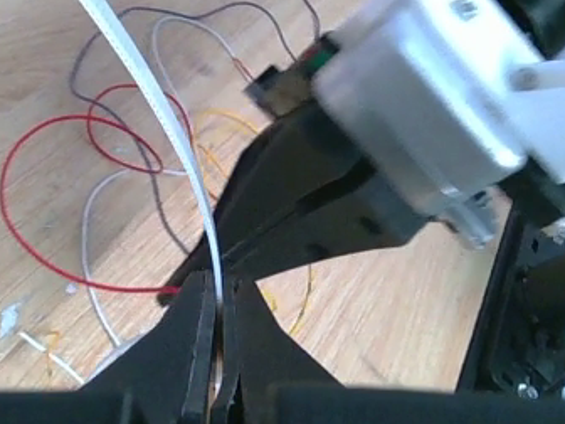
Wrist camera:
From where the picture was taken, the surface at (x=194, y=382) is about 8 cm away.
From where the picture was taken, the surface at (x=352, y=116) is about 17 cm away.
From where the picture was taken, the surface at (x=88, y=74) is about 39 cm away.
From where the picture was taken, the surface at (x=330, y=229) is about 22 cm away.
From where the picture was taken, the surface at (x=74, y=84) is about 38 cm away.
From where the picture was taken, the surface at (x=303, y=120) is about 19 cm away.
